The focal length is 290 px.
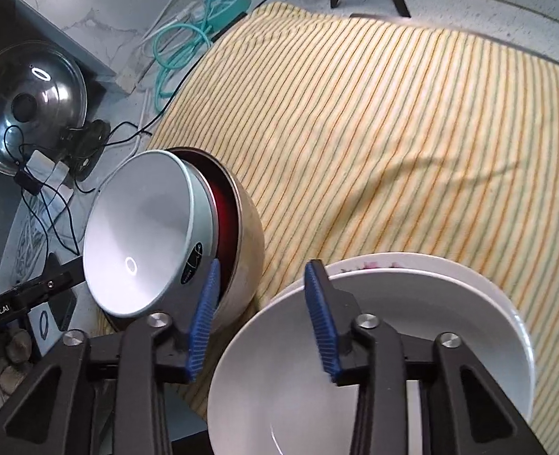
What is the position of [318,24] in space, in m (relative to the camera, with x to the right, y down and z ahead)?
(0.049, -0.226, 0.266)

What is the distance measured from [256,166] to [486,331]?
0.214m

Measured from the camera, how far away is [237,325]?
0.216 metres

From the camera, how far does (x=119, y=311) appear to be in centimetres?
15.2

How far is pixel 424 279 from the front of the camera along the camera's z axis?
120mm

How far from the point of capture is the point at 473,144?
0.170 metres

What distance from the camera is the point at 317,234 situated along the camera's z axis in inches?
7.96

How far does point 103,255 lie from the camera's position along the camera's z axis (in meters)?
0.178

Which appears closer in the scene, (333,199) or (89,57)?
(333,199)

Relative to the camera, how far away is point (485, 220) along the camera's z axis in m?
0.156

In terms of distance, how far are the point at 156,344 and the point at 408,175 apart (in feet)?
0.598

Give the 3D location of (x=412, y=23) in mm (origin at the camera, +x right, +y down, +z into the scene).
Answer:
(162, -227, 246)

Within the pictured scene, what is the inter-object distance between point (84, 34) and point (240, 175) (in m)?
0.433

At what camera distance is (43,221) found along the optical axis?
0.450 metres

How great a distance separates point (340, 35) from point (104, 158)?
1.407 ft

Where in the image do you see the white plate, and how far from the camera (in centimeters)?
(349, 392), 16.2 centimeters

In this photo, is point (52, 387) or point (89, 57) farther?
point (89, 57)

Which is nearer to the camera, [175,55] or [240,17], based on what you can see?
[240,17]
